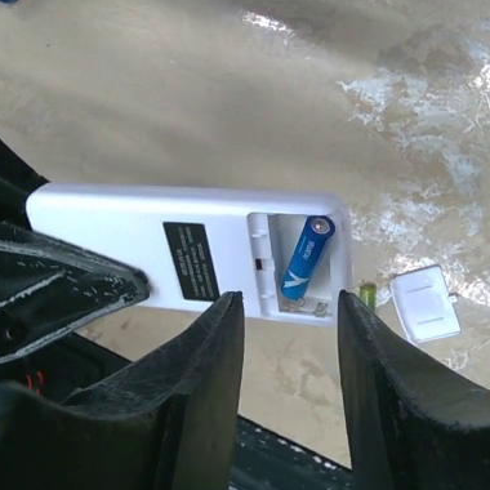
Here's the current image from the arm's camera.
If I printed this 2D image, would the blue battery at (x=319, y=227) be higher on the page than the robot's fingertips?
Yes.

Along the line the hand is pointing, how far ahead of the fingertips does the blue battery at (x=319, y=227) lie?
~0.032 m.

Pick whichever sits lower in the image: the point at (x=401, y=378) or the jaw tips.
The point at (x=401, y=378).

